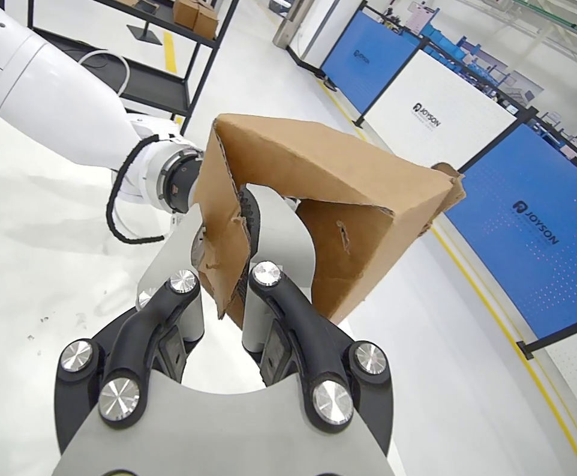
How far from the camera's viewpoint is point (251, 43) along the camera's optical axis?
333.5 cm

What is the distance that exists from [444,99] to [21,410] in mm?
3194

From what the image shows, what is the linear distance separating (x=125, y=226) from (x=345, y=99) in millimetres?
3660

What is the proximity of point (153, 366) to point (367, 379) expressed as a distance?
5.2 cm

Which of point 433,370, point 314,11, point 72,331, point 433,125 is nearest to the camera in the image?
point 72,331

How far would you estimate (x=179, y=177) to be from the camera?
0.842ft

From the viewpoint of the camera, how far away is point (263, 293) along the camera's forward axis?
0.09m

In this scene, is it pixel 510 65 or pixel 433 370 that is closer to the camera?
pixel 433 370

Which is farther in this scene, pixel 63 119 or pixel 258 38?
pixel 258 38

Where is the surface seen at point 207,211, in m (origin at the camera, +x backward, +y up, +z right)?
(-0.132, 0.011, -0.040)

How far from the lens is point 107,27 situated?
191.9 centimetres

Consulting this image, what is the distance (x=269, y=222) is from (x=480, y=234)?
288.4 centimetres

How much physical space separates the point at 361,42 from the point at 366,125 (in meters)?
0.94

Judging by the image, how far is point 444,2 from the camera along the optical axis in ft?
13.69

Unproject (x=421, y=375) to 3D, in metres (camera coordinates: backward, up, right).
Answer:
(-1.578, -0.665, 0.627)

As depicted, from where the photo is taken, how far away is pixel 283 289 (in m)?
0.09

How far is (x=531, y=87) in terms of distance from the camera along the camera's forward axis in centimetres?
371.9

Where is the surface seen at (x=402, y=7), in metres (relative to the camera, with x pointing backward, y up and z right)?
(-4.102, 3.363, 1.688)

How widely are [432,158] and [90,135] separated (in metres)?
2.97

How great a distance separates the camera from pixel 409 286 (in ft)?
6.55

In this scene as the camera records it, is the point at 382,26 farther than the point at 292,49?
No

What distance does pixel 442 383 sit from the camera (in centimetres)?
163.4

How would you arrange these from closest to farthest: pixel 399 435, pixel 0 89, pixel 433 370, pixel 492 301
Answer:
pixel 0 89 < pixel 399 435 < pixel 433 370 < pixel 492 301
